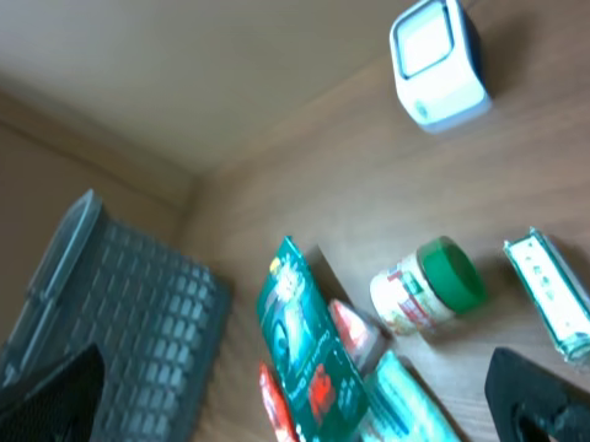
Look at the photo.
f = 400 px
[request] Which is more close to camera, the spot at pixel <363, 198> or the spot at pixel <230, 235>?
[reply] Of the spot at pixel <363, 198> and the spot at pixel <230, 235>, the lower depth value goes to the spot at pixel <363, 198>.
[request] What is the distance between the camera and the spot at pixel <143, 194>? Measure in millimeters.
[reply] The camera is separated from the spot at pixel <143, 194> by 1064mm.
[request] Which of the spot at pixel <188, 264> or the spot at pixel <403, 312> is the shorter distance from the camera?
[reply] Out of the spot at pixel <188, 264> and the spot at pixel <403, 312>, closest to the camera is the spot at pixel <403, 312>.
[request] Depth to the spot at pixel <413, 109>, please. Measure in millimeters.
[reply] The camera's distance to the spot at pixel <413, 109> comes out to 489mm.
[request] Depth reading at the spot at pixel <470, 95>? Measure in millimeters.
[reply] The camera's distance to the spot at pixel <470, 95> comes out to 449mm.
